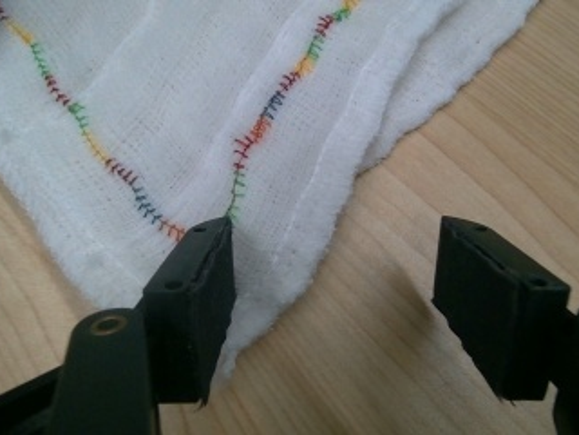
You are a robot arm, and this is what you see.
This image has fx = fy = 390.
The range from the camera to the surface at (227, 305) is 8 cm.
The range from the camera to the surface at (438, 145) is 13 cm.
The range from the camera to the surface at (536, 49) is 15 cm.
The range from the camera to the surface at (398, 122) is 13 cm.
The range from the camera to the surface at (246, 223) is 10 cm.
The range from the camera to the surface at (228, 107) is 13 cm.
